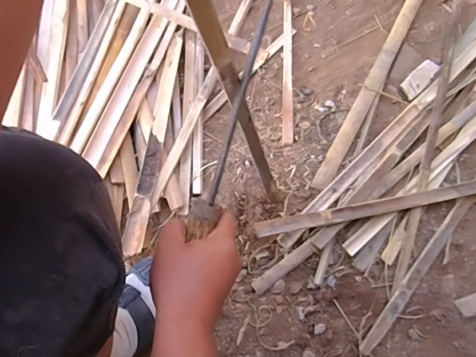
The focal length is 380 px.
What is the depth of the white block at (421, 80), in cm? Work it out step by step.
Opposite edges: (403, 95), (435, 63)
Physical size ≈ 9.6 cm
Apparent size = √((435 - 403)² + (95 - 63)²) = 45 px
Depth = focal length · physical size / apparent size = 380 · 9.6 / 45 = 81.1 cm
